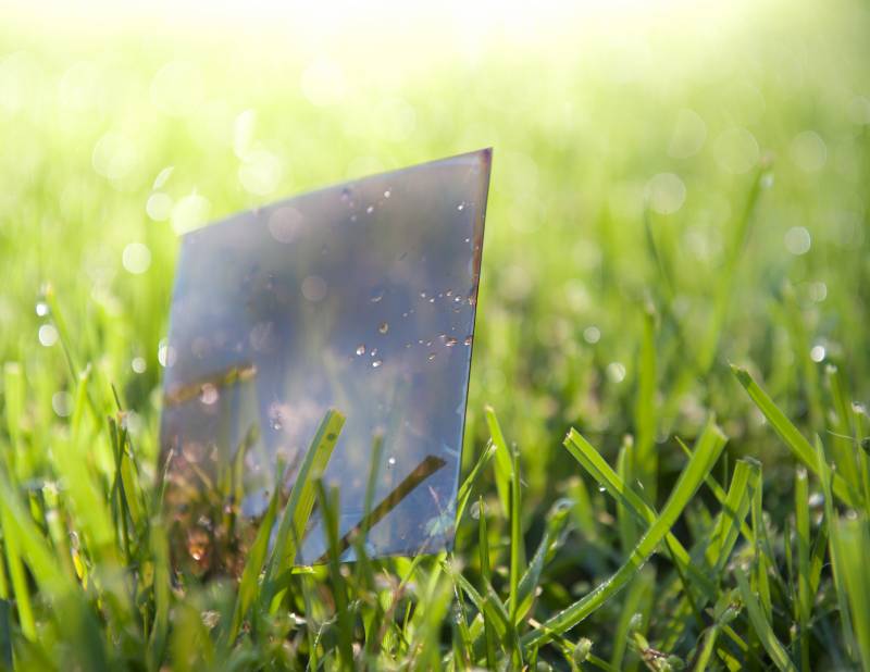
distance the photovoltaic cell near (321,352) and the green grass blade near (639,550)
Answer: 7.5 centimeters
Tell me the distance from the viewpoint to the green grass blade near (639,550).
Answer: 26.6 centimeters
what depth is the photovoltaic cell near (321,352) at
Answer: 28.6 centimeters
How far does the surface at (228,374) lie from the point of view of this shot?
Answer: 30.2 centimeters
